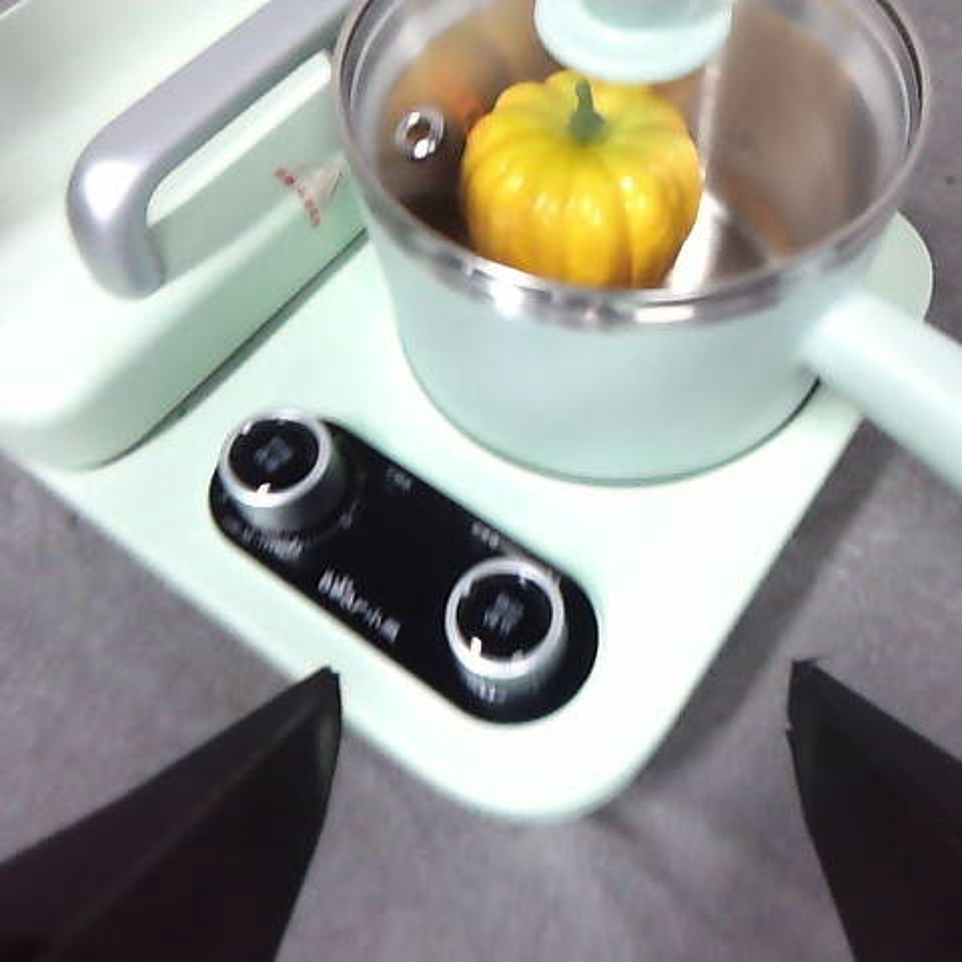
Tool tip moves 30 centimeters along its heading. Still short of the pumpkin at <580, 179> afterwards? No
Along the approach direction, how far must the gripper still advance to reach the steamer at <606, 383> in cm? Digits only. 12.5
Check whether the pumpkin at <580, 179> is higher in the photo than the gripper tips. Yes
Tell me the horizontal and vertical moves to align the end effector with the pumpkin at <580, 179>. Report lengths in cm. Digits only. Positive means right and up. 0.5, 5.7
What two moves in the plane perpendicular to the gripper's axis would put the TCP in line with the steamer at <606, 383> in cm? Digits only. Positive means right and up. 1.1, 1.0
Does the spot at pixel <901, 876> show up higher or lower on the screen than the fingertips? Lower
